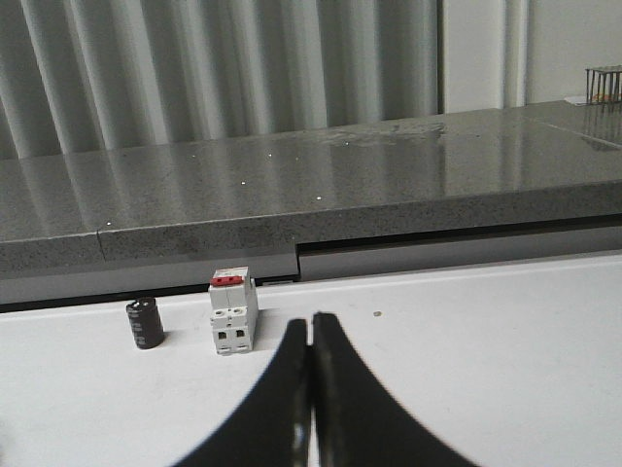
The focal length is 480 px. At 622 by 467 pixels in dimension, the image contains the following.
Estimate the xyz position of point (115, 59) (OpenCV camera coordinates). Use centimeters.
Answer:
(-40.6, -34.2, 101.6)

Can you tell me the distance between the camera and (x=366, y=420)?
7.1cm

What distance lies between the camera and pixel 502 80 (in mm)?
1017

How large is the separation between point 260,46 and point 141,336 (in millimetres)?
689

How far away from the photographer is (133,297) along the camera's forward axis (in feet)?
2.015

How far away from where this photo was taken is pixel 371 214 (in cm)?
54.9

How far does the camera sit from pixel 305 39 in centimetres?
98.7

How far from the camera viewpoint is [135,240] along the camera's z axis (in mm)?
563

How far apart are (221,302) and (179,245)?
0.129 metres

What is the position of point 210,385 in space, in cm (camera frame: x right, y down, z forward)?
(-8.7, 14.6, 43.1)

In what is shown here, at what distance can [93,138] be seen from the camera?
1.091m

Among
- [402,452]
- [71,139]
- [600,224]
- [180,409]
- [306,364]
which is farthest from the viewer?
[71,139]

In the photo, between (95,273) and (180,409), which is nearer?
(180,409)

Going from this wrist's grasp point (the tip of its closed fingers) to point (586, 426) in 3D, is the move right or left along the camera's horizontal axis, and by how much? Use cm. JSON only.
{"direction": "right", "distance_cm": 19.5}

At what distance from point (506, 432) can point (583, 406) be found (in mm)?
67

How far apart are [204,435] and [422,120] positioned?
31.87 inches

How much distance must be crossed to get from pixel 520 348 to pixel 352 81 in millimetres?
733

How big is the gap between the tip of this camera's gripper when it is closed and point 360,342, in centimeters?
36.1

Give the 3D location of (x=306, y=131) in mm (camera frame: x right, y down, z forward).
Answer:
(-3, -196, 1035)

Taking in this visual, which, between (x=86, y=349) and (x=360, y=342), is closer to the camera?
(x=360, y=342)

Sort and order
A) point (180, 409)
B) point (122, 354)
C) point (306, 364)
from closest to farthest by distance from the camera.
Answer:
point (306, 364) < point (180, 409) < point (122, 354)

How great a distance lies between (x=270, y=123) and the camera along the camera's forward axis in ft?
3.441

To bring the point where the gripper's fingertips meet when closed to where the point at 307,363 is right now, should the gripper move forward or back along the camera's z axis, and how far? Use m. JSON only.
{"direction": "back", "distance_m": 0.027}

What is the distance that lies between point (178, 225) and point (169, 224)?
0.044ft

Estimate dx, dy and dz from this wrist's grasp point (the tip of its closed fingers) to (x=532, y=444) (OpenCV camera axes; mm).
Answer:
(152, 121, 217)

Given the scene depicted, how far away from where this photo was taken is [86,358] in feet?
1.632

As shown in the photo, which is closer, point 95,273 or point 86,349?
point 86,349
